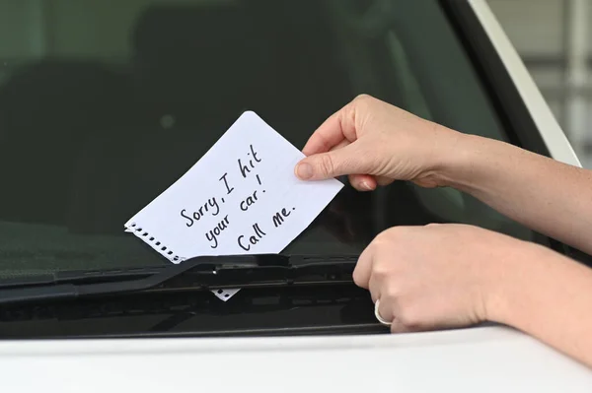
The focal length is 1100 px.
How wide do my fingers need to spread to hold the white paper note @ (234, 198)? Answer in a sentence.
It's about 3.5 inches across.

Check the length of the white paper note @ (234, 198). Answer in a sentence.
I'd guess 6.2 inches.

